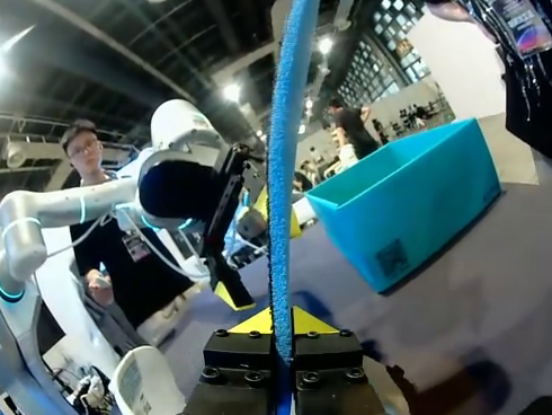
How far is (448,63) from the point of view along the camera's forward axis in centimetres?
358.7

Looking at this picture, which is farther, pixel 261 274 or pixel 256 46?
pixel 256 46

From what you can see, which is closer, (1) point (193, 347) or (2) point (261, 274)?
(1) point (193, 347)

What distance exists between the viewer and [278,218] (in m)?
0.071

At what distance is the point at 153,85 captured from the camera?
4.916 meters

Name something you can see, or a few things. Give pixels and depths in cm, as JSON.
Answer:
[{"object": "insole", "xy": [287, 135], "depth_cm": 6.5}]

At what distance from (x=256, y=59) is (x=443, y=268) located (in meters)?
6.941

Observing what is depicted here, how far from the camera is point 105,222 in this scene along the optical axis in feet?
2.558

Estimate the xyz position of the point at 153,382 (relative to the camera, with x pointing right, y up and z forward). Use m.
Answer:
(-0.089, -0.122, 0.117)

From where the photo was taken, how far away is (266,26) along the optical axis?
15.876ft

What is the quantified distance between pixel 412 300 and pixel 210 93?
7.146m

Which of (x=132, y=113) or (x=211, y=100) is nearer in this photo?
(x=132, y=113)

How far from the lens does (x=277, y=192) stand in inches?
2.72

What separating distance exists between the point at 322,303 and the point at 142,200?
31.0cm

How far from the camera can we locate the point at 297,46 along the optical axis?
5.8 centimetres

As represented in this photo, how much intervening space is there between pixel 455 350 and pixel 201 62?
6.694 meters

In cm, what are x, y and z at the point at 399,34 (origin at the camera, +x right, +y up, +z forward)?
(330.7, 486.1, 458.8)

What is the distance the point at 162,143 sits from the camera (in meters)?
0.286
